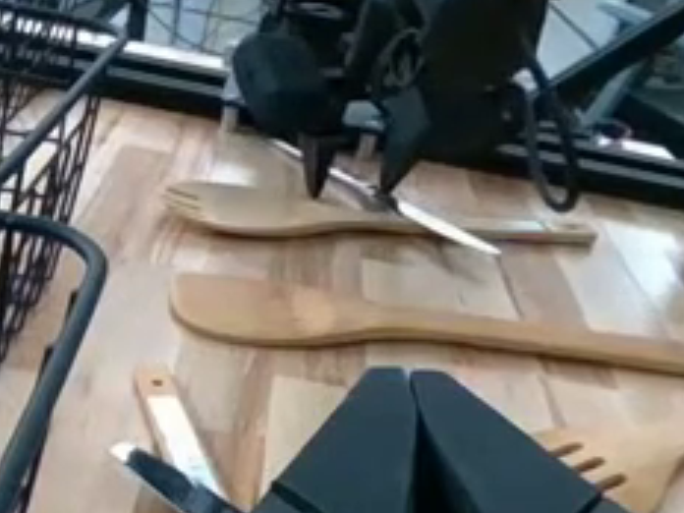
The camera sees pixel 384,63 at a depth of 55.2 cm.
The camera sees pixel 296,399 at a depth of 40.7 cm.
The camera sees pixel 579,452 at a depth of 42.6 cm.
